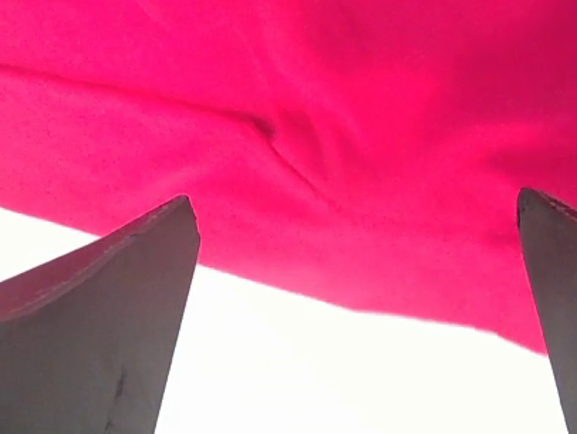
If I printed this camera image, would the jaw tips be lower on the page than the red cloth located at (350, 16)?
Yes.
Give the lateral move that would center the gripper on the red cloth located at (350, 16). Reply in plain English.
Relative to the jaws, the side-to-side position of the red cloth is 3 millimetres to the left.
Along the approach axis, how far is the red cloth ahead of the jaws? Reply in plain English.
For the fingertips to be even with the red cloth, the arm must advance 73 millimetres.
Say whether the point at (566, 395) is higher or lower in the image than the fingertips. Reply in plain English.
The point at (566, 395) is lower in the image.
